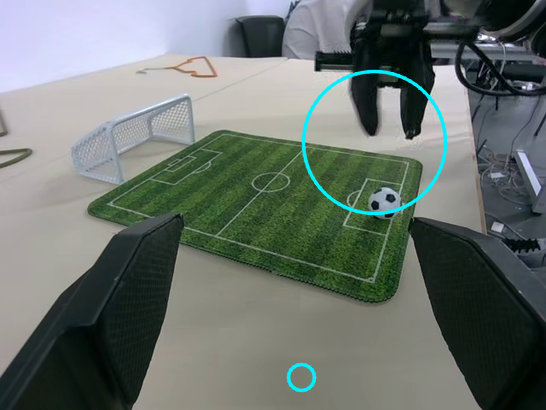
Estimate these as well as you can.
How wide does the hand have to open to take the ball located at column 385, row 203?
roughly 0.9 in
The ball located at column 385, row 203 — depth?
It's roughly 9.1 in from the lens.
